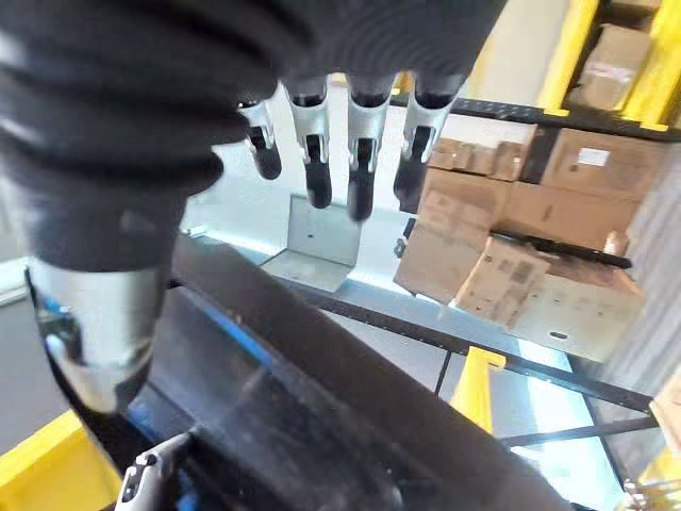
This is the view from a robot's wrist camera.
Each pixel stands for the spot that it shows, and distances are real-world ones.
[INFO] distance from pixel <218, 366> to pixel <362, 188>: 11 cm
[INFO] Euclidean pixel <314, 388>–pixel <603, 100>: 157 cm
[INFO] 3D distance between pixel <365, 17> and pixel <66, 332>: 10 cm
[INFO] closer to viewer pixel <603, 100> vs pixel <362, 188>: pixel <362, 188>
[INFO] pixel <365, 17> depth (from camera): 8 cm
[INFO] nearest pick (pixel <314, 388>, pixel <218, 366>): pixel <314, 388>
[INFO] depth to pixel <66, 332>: 7 cm
